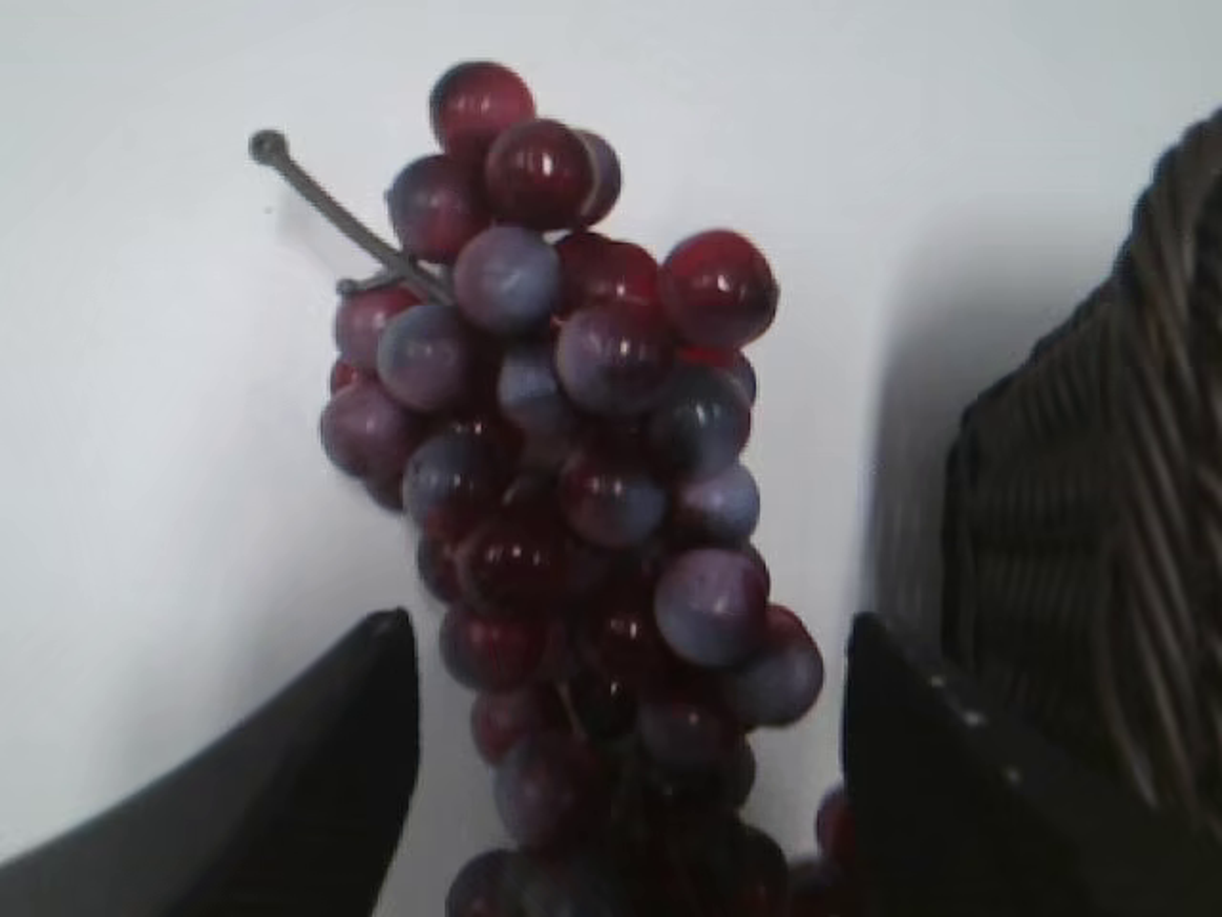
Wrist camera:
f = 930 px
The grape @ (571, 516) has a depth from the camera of 152 millimeters.
